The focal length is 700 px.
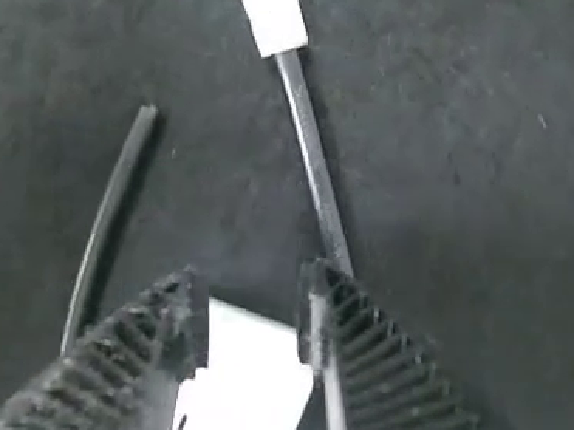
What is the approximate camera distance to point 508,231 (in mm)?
146

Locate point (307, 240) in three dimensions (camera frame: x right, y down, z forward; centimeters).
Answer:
(0.4, 0.5, 14.8)

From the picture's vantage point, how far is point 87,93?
14.6 centimetres

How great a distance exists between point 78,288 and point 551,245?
0.327 ft

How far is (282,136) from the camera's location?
14.6 centimetres

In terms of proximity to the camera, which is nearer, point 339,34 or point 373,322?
point 373,322

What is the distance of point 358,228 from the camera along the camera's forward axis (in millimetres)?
148

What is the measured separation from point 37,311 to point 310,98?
0.245 feet

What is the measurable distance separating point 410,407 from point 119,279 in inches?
3.00

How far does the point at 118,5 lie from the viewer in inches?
5.65

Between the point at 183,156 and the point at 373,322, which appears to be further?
the point at 183,156

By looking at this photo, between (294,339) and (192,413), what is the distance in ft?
0.081

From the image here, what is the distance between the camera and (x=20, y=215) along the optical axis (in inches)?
5.89

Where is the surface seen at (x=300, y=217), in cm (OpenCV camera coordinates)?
(0.3, 0.0, 14.8)

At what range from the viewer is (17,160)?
14.8 centimetres

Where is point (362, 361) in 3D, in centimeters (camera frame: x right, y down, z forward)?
(1.1, 2.2, 10.7)

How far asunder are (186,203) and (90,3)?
46mm

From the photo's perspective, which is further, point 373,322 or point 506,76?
point 506,76

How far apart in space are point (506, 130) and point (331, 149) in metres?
0.035

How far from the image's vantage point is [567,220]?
146 millimetres

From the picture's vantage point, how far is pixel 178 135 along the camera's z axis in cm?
14.6
